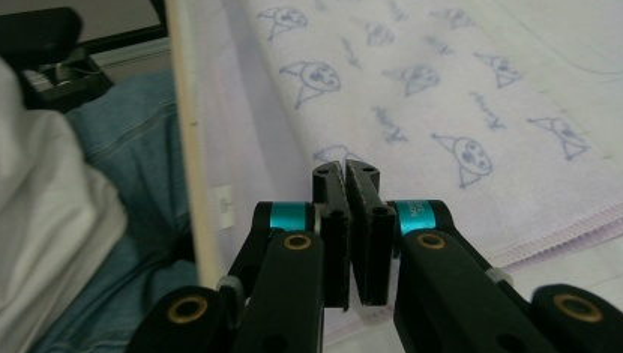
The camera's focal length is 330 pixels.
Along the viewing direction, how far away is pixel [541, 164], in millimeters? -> approx. 196 mm
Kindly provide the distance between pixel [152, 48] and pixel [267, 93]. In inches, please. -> approx. 51.8 in
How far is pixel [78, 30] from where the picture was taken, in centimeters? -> approx. 40.2 cm
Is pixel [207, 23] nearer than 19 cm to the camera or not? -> no
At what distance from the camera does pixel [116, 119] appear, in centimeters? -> approx. 37.0 cm
